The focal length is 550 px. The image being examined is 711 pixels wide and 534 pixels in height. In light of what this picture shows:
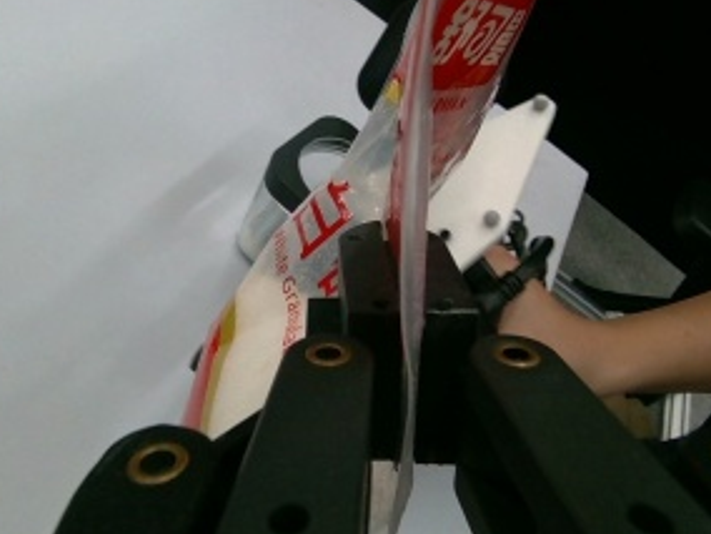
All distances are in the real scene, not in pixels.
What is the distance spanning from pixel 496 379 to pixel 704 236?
45.0cm

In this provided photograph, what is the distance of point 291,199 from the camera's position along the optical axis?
28.8 centimetres

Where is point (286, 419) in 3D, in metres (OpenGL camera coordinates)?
(-0.008, -0.018, -0.062)

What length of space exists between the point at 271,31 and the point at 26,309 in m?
0.32

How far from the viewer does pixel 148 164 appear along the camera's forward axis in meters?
0.35

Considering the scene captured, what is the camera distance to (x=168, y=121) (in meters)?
0.38

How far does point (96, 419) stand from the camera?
0.875 feet

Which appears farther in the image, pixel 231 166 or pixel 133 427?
pixel 231 166

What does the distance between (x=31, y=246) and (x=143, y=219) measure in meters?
0.07

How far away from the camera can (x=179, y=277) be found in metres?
0.32

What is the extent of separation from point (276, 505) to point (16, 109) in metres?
0.37

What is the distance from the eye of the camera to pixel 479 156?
193 mm

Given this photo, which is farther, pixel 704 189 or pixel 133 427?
pixel 704 189

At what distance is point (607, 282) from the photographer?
160.5cm

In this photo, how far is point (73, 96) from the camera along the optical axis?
353 millimetres

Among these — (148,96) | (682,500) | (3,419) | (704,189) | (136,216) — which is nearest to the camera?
(682,500)

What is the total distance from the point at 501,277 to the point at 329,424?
0.740 feet

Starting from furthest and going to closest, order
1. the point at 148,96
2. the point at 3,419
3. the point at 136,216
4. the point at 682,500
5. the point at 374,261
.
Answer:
1. the point at 148,96
2. the point at 136,216
3. the point at 3,419
4. the point at 374,261
5. the point at 682,500

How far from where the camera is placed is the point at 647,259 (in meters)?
1.71

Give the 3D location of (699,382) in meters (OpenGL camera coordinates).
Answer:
(0.206, -0.069, -0.334)

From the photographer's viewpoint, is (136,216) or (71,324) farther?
(136,216)

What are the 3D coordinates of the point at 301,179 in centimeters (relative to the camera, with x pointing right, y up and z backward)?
(-2.9, 4.7, -29.2)

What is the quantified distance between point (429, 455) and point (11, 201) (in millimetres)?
306
